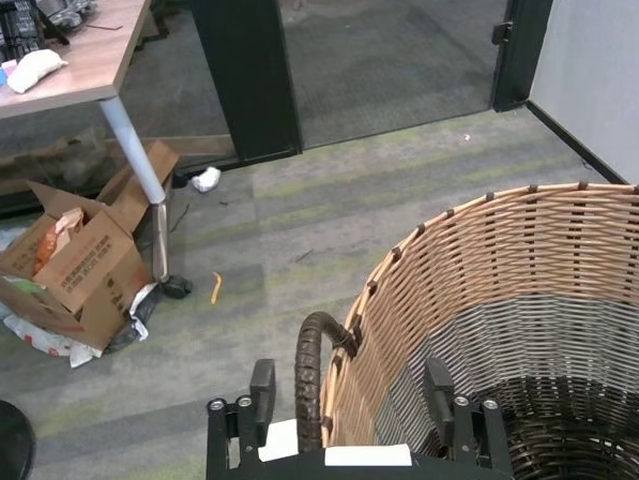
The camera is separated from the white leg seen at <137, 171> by 1378 mm.
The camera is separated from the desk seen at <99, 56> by 962 mm.
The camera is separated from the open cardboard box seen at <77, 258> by 1129 mm.
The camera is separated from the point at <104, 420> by 1131 mm.
